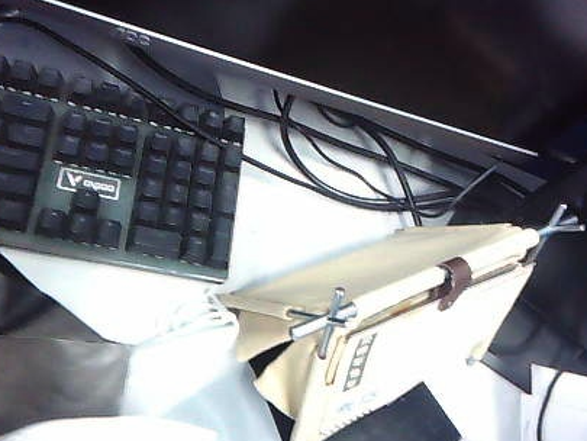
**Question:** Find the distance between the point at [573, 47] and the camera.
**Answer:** Around 0.411 metres.

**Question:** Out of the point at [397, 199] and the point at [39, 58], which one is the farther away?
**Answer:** The point at [397, 199].

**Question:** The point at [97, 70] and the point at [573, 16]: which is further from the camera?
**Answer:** The point at [97, 70].

